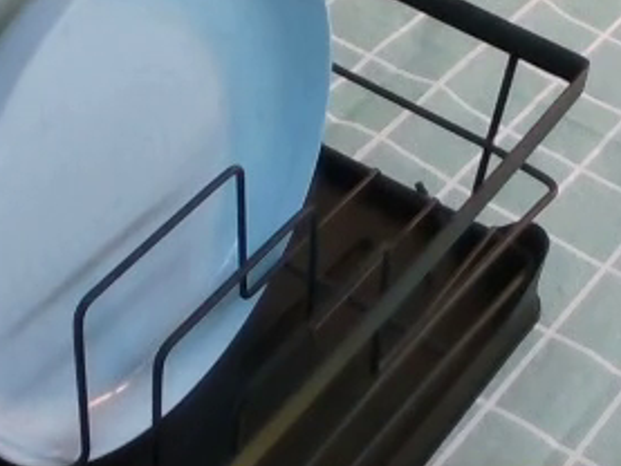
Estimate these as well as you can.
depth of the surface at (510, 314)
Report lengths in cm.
52 centimetres
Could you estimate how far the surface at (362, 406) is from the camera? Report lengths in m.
0.48 metres
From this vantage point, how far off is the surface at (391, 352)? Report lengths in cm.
49 centimetres
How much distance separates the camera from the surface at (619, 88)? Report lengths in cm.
66 centimetres
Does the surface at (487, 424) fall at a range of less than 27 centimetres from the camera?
Nope
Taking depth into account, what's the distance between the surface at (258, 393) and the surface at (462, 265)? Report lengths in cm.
9 centimetres
